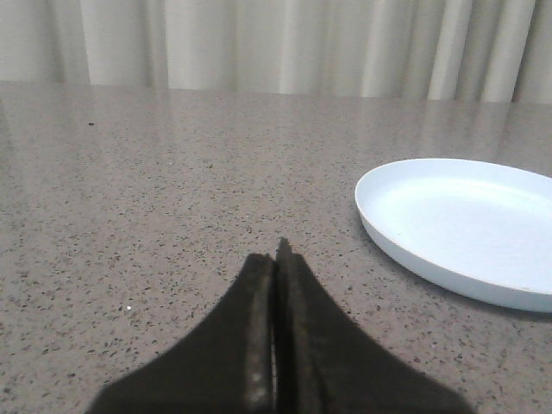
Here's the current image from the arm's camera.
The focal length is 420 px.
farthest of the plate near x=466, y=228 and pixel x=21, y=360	plate near x=466, y=228
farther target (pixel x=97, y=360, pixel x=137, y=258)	pixel x=137, y=258
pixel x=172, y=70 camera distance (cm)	68.5
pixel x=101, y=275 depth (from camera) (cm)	24.4
